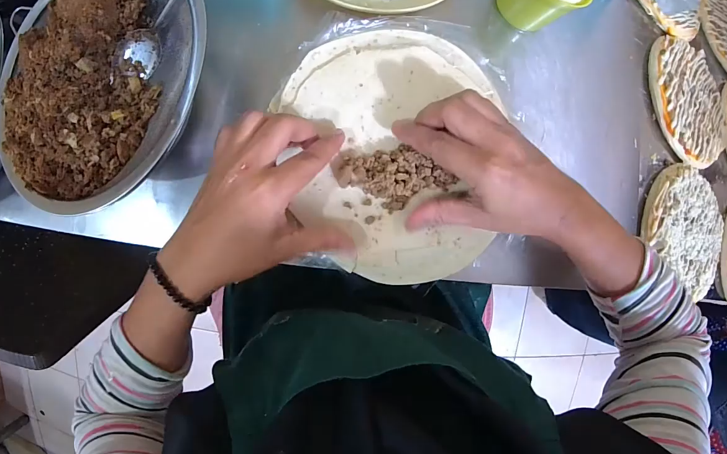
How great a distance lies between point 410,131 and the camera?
0.254m

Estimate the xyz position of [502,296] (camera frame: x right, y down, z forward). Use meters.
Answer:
(0.431, 0.215, 1.116)

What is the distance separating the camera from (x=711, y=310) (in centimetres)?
47.4

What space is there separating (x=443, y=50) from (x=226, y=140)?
180mm

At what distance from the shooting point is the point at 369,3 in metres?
0.314

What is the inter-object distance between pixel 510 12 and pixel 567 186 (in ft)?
0.686

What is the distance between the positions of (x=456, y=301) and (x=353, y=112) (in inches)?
11.53

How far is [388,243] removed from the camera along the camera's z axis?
0.284m

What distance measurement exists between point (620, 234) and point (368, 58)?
23.9cm

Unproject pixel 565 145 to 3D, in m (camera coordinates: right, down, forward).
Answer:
(0.247, -0.100, 0.413)

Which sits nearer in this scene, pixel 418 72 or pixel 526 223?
pixel 526 223

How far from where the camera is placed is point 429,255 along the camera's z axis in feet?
0.947

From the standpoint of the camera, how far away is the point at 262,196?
0.710ft

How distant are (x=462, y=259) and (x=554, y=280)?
18.3 cm

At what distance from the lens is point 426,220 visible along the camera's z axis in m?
0.265

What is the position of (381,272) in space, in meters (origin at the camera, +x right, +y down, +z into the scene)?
(0.014, 0.035, 0.293)

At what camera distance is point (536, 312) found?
43.36 inches

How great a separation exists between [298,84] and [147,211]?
186mm

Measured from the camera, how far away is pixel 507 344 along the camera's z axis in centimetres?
113.6
